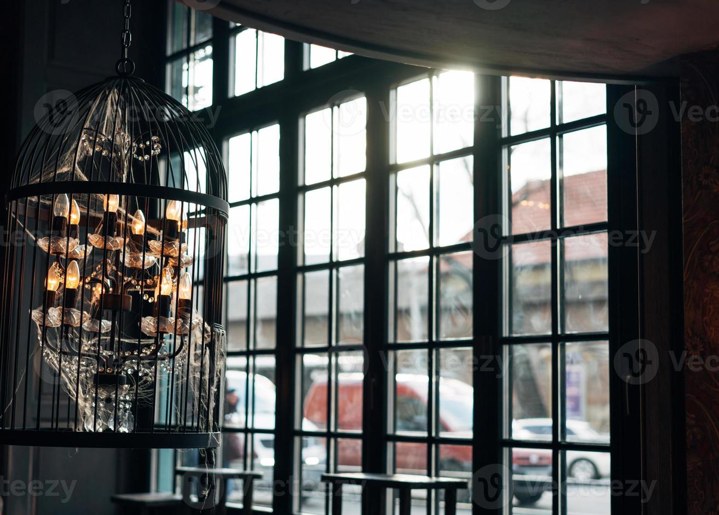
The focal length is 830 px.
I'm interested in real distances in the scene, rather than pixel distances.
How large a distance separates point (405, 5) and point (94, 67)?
4.48m

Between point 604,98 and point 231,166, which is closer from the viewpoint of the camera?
point 604,98

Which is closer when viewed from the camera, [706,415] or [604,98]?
[706,415]

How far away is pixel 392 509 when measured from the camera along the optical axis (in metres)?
4.15

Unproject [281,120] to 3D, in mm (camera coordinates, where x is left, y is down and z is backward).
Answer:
(474, -831, -5034)

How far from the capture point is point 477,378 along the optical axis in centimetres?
370

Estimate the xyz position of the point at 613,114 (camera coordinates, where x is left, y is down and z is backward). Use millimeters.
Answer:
(-995, -560, -3256)

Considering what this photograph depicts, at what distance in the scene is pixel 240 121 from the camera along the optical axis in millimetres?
5384

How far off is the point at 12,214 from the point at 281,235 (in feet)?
7.95

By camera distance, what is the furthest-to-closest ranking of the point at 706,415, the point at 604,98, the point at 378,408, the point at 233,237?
the point at 233,237 > the point at 378,408 > the point at 604,98 > the point at 706,415

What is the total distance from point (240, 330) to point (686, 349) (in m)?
3.42

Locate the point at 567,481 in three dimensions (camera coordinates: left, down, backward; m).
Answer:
(-0.84, 0.90, -3.35)

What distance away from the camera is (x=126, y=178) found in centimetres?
280

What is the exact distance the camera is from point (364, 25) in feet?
7.12

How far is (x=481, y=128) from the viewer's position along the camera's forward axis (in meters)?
3.84

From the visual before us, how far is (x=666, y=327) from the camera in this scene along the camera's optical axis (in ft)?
7.69

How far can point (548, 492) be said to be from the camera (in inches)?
139

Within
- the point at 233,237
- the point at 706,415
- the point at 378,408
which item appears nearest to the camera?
the point at 706,415

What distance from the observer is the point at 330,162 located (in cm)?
472

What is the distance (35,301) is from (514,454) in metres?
3.63

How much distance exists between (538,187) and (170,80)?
11.5ft

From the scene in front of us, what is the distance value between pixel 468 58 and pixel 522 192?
1.39 metres

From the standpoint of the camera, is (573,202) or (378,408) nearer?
(573,202)
